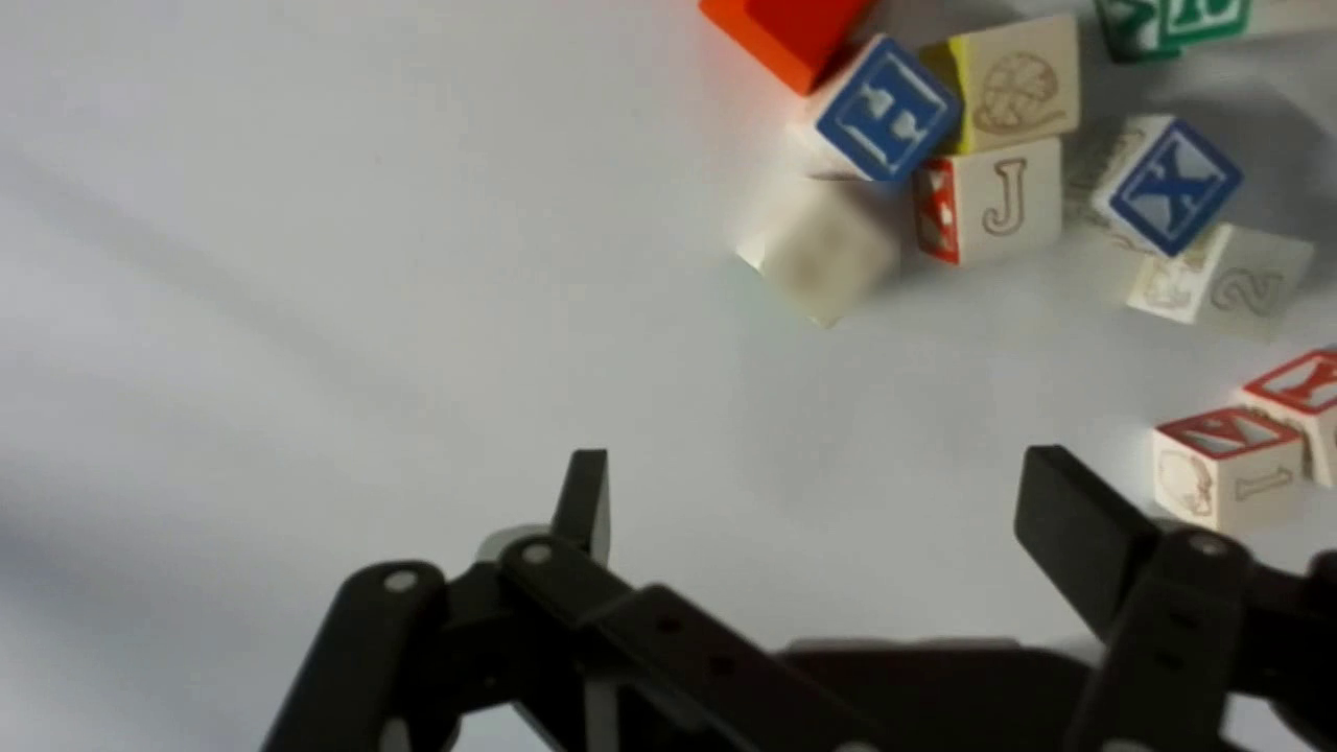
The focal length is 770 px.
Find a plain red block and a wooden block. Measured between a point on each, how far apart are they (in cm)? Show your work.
Plain red block: at (791, 32), depth ≈ 18.9 cm
Wooden block: at (986, 194), depth ≈ 21.0 cm
Difference across the image ≈ 6.6 cm
Depth difference = 21.0 - 18.9 = 2.1 cm
Straight-line distance = √(difference across the image² + depth difference²) = √(6.6² + 2.1²) = 6.9 cm
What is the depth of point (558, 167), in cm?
22.7
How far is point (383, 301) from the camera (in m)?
0.235
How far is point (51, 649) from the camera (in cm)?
26.4
